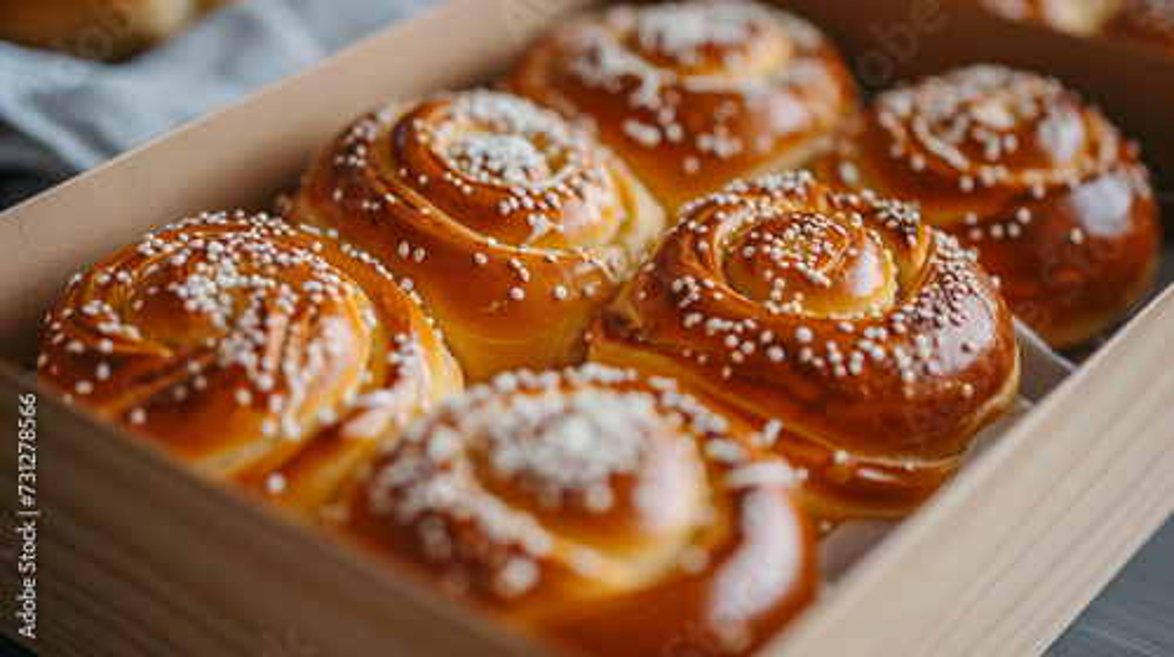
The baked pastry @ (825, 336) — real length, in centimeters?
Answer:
about 9.0 cm
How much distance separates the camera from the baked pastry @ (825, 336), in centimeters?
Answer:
about 46.0 cm
